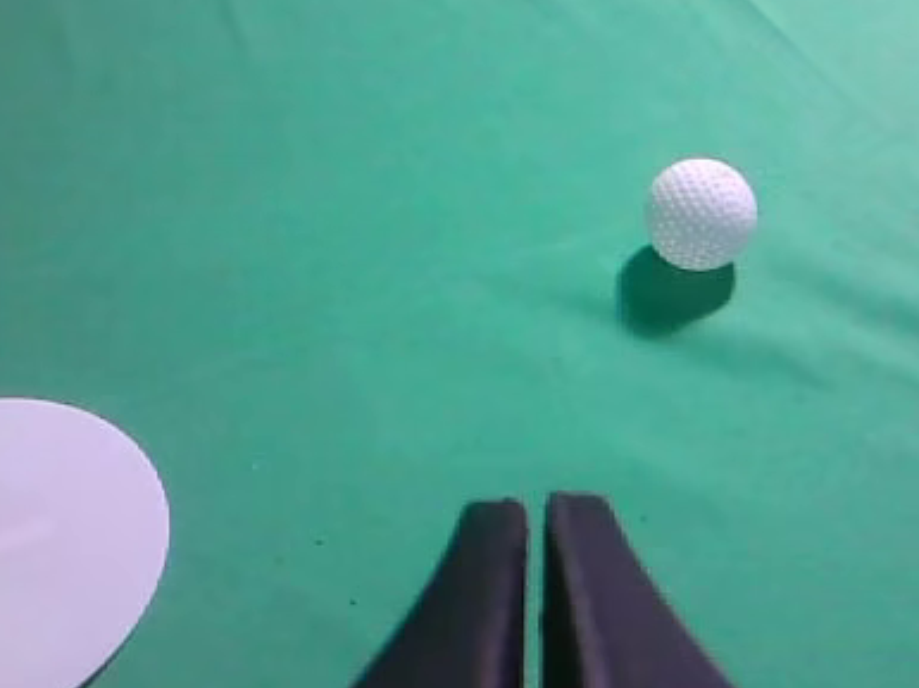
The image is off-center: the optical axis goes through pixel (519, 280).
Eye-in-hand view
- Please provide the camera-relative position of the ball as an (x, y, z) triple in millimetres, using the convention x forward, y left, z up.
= 402, -63, 24
